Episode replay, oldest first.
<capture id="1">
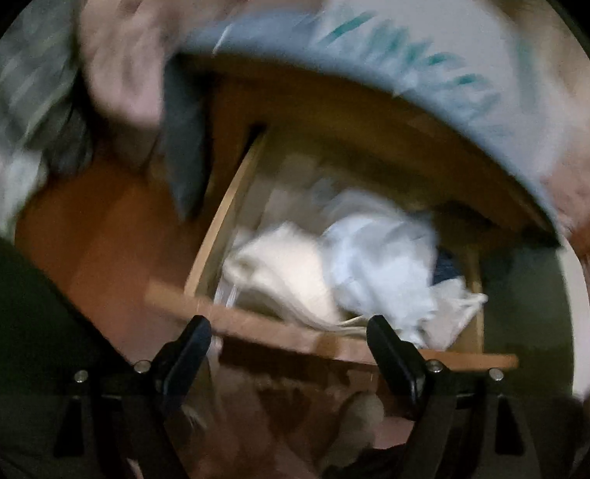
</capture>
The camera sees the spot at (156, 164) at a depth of 527 mm.
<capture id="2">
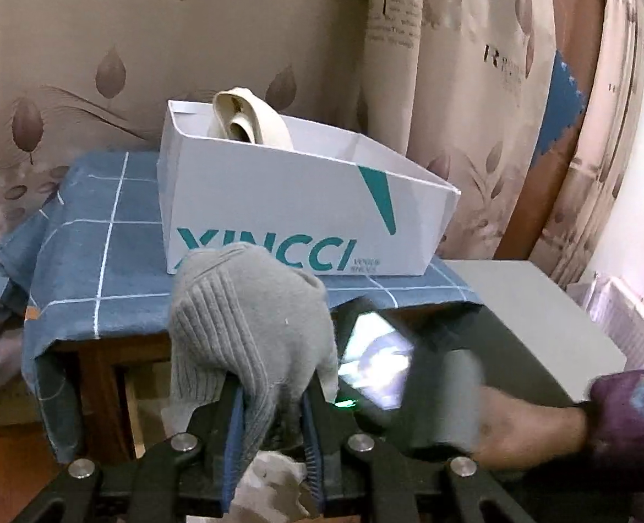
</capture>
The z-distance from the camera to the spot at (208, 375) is 109 mm.
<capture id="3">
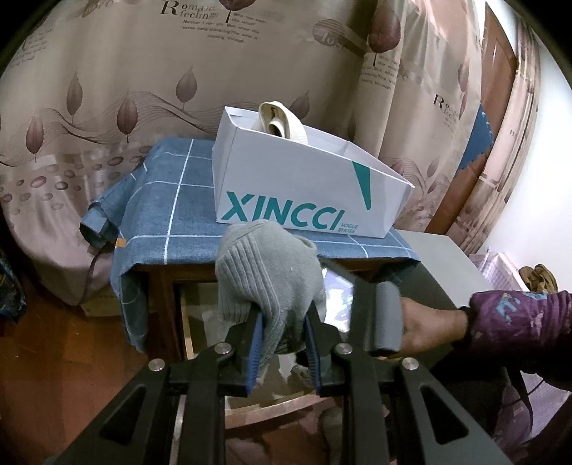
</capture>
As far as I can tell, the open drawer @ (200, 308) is 393 mm from the camera.
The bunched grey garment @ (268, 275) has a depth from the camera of 109 mm.
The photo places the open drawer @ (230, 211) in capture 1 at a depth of 248 mm.
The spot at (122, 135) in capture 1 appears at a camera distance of 494 mm.
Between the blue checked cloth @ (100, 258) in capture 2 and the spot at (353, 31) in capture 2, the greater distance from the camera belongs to the spot at (353, 31) in capture 2.
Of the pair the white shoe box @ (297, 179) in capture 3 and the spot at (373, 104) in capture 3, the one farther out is the spot at (373, 104) in capture 3.
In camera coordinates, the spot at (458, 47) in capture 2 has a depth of 511 mm.
